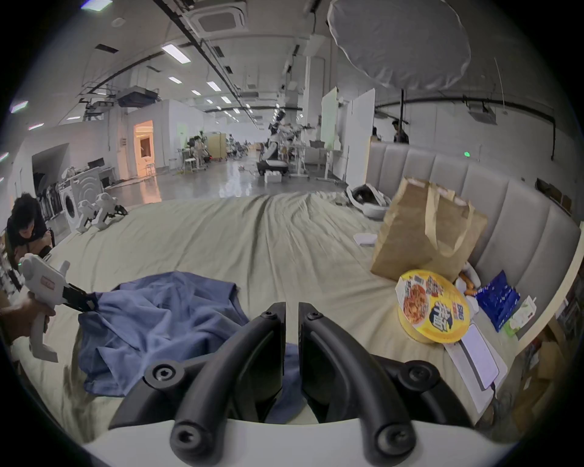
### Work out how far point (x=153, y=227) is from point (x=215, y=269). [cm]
Looks like 42.1 cm.

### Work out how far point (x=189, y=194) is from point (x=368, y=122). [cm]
Looks like 328.5 cm.

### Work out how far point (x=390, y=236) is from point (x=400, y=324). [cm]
Looks like 18.4 cm.

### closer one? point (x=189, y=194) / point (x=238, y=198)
It looks like point (x=238, y=198) is nearer.

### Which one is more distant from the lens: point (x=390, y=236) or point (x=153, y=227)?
Point (x=153, y=227).

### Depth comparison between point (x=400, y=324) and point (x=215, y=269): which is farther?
Point (x=215, y=269), I'd say.

